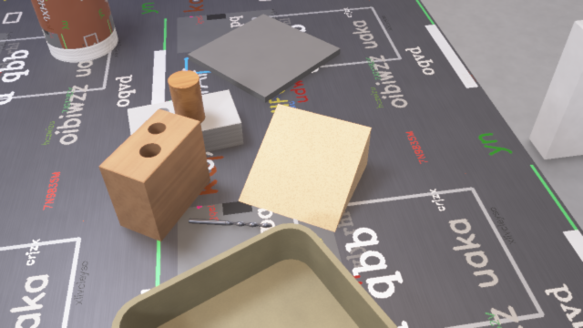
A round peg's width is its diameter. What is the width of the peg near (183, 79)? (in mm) 23 millimeters
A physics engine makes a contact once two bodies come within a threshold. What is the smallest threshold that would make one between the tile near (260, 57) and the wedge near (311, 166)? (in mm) 52 millimeters
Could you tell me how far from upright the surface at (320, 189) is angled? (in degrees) 63°
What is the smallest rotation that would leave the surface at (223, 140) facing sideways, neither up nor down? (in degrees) 0°
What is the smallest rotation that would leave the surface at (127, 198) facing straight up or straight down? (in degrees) 90°
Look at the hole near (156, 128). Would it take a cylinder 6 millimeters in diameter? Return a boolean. true
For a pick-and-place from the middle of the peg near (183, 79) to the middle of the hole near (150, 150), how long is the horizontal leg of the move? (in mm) 79 millimeters
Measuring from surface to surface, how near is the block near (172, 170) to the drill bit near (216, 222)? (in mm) 8 millimeters
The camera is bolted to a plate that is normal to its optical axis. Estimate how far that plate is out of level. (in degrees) 46°
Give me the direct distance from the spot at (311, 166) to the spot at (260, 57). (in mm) 172 millimeters
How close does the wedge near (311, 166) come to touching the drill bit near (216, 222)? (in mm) 12 millimeters
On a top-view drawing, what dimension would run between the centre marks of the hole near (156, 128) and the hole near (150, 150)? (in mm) 22 millimeters
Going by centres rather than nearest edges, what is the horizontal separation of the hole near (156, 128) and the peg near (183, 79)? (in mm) 57 millimeters
